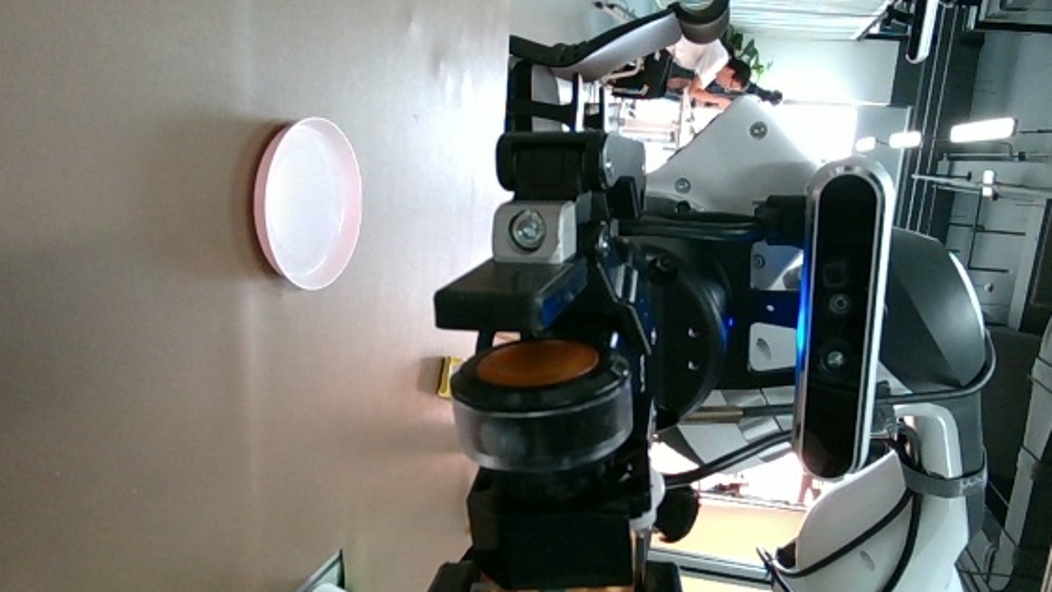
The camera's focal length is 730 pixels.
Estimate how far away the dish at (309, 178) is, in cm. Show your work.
Real span ≈ 18.3 cm
Edges: (307, 118), (307, 289)
Span in pixels = 289 − 118 = 171 px
Distance from the camera = focal length × real span ÷ span in pixels = 730 × 18.3 ÷ 171 = 78.1 cm
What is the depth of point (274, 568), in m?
0.823
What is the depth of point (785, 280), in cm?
21.3
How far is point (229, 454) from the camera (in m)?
0.721
